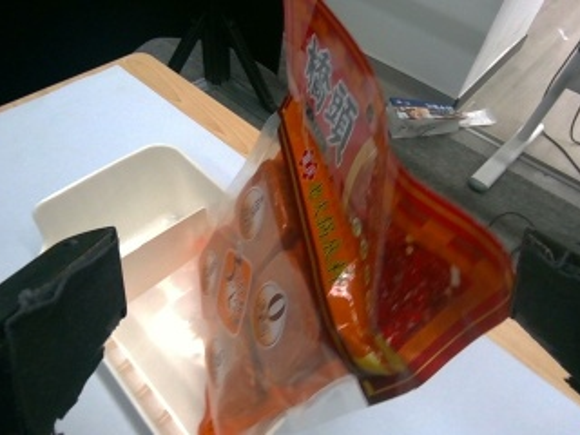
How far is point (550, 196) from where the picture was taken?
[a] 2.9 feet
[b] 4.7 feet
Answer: [b] 4.7 feet
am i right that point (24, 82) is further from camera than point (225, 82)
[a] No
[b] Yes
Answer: [a] No
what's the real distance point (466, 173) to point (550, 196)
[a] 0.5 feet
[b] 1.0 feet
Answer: [b] 1.0 feet
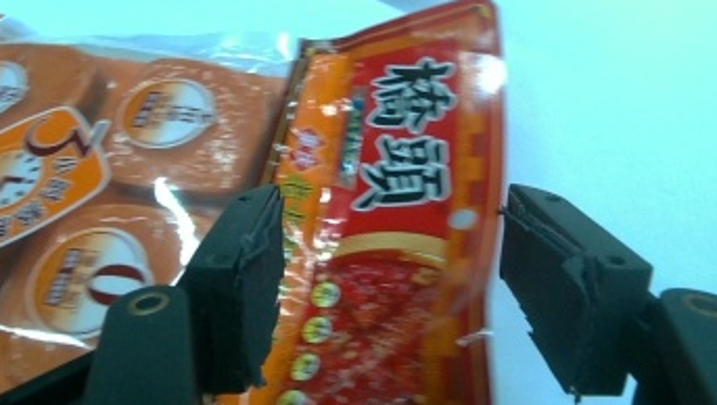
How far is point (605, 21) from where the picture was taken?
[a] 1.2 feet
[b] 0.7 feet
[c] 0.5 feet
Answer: [b] 0.7 feet
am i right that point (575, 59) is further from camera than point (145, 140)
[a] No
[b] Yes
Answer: [b] Yes
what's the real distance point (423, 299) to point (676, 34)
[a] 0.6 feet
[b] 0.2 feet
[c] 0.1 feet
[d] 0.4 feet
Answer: [a] 0.6 feet
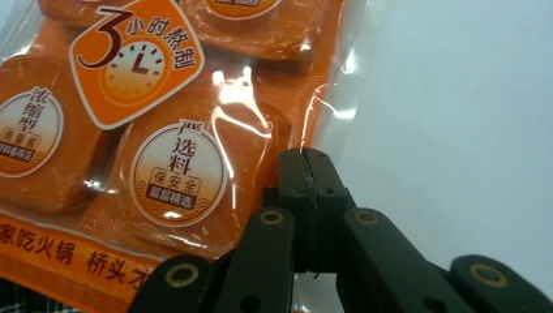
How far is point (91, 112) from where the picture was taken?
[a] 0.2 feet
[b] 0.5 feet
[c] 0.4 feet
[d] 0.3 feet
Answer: [c] 0.4 feet
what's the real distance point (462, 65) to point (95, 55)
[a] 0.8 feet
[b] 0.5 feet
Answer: [b] 0.5 feet
